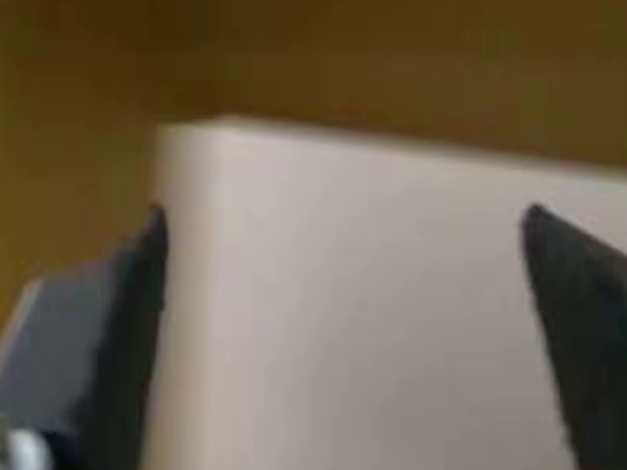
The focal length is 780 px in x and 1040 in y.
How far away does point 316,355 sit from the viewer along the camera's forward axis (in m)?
1.260

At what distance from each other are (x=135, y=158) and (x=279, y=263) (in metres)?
0.419

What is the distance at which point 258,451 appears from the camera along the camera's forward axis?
1336mm

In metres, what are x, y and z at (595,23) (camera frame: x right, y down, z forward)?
(0.238, -0.134, 0.670)

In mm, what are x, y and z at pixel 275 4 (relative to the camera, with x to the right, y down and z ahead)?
(-45, -197, 895)

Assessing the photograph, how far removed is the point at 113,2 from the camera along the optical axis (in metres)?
0.880

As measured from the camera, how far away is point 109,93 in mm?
890

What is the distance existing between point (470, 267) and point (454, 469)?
21.9 centimetres

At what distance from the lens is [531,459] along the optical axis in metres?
1.048

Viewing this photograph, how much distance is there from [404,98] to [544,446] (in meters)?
0.449

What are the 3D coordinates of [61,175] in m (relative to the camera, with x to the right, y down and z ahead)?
(-0.277, -0.049, 0.852)

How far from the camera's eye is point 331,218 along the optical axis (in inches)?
48.85

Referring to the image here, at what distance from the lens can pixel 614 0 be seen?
65.7cm

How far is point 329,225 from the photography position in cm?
124.1

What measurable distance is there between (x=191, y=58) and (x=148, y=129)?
0.305ft

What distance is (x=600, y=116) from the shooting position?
677 millimetres

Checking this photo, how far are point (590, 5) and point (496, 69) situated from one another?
95mm

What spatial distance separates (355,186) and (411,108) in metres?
0.421
